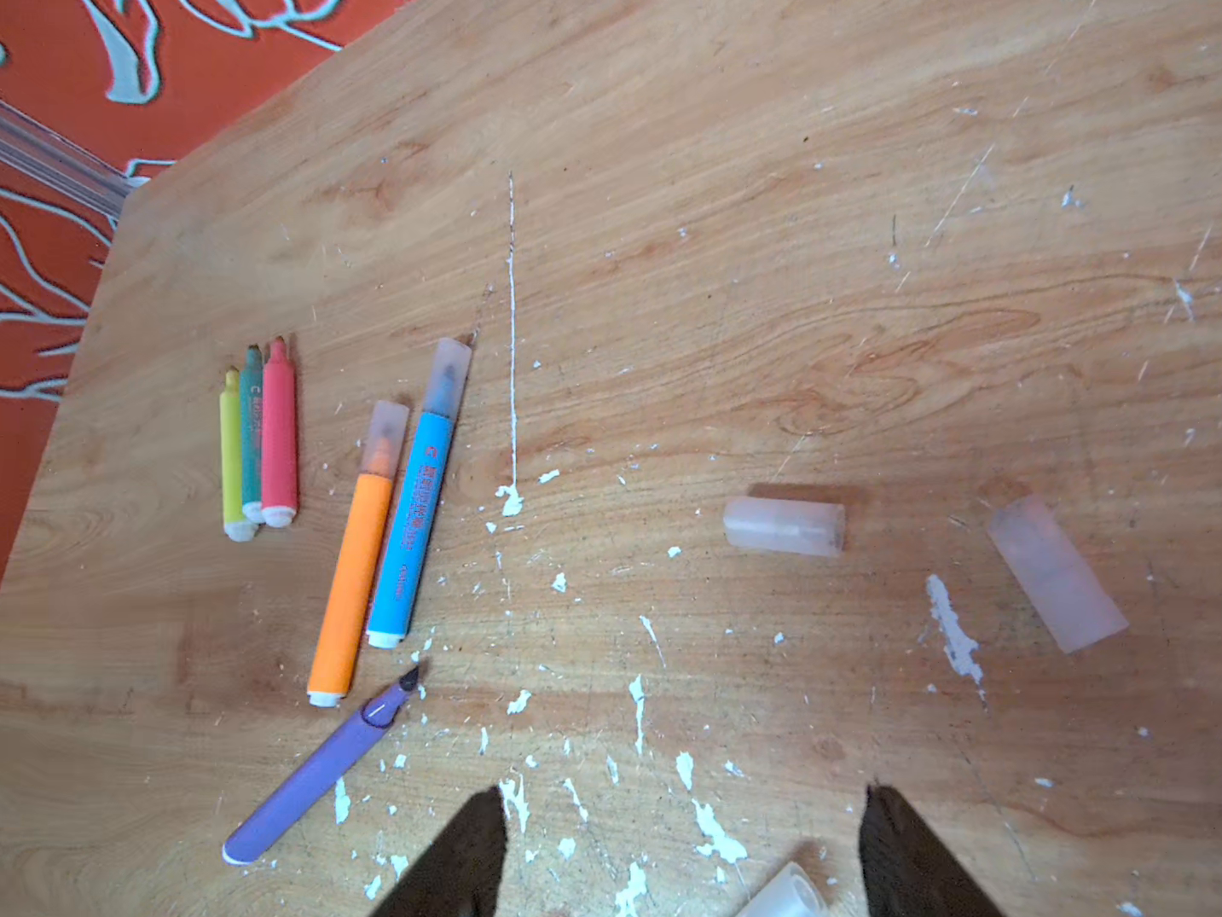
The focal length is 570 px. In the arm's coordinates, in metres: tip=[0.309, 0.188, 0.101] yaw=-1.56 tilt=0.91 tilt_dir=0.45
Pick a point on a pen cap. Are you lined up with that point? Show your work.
Pen cap: pixel (449, 369)
Spot straight below the gripper: (818, 764)
Gap right in the image: about -0.161 m
Gap up in the image: about 0.158 m
Image right, in the arm's axes = (cos(yaw), sin(yaw)) = (cos(-1.56), sin(-1.56)) = (0.011, -1.000)
Image up, in the arm's axes = (-sin(yaw), cos(yaw)) = (1.000, 0.011)
Move = gap right * image right + gap up * image up = -0.161 * (0.011, -1.000) + 0.158 * (1.000, 0.011) = (0.156, 0.163) m
Goal = tip + move = (0.309, 0.188) + (0.156, 0.163) = (0.465, 0.351) m
Length of the move = sqrt(0.156^2 + 0.163^2) = 0.226 m
Lined up (within 0.02 m)? 0.226 >= 0.02, so no
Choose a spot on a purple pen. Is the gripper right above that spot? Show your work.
Purple pen: pixel (364, 728)
Spot straight below the gripper: (818, 764)
Gap right in the image: about -0.190 m
Gap up in the image: about 0.007 m
Image right, in the arm's axes = (cos(yaw), sin(yaw)) = (cos(-1.56), sin(-1.56)) = (0.011, -1.000)
Image up, in the arm's axes = (-sin(yaw), cos(yaw)) = (1.000, 0.011)
Move = gap right * image right + gap up * image up = -0.190 * (0.011, -1.000) + 0.007 * (1.000, 0.011) = (0.005, 0.190) m
Goal = tip + move = (0.309, 0.188) + (0.005, 0.190) = (0.314, 0.378) m
Length of the move = sqrt(0.005^2 + 0.190^2) = 0.190 m
Lined up (within 0.02 m)? 0.190 >= 0.02, so no
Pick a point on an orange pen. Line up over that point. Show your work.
Orange pen: pixel (381, 448)
Spot straight below the gripper: (818, 764)
Gap right in the image: about -0.200 m
Gap up in the image: about 0.126 m
Image right, in the arm's axes = (cos(yaw), sin(yaw)) = (cos(-1.56), sin(-1.56)) = (0.011, -1.000)
Image up, in the arm's axes = (-sin(yaw), cos(yaw)) = (1.000, 0.011)
Move = gap right * image right + gap up * image up = -0.200 * (0.011, -1.000) + 0.126 * (1.000, 0.011) = (0.124, 0.201) m
Goal = tip + move = (0.309, 0.188) + (0.124, 0.201) = (0.433, 0.389) m
Length of the move = sqrt(0.124^2 + 0.201^2) = 0.236 m
Lined up before the move (within 0.02 m)? 0.236 >= 0.02, so no
